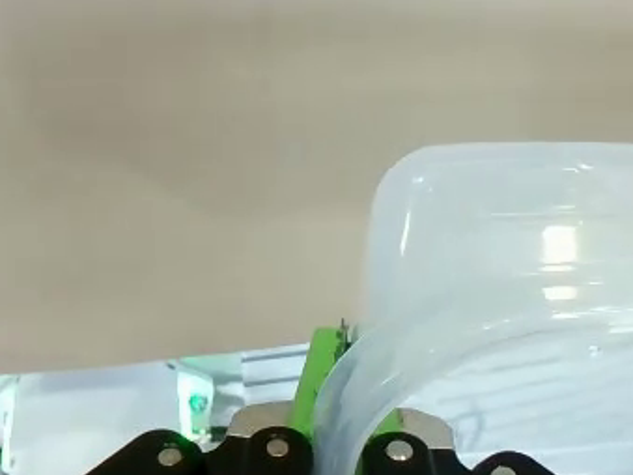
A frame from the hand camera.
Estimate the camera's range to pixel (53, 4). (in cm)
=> 25.2 centimetres.
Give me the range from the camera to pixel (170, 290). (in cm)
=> 34.1 centimetres.
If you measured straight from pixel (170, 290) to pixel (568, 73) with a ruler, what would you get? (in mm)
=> 229 millimetres.
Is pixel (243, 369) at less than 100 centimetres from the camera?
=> Yes.
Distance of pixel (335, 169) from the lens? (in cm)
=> 32.0 centimetres.
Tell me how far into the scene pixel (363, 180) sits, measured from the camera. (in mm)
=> 326 millimetres.
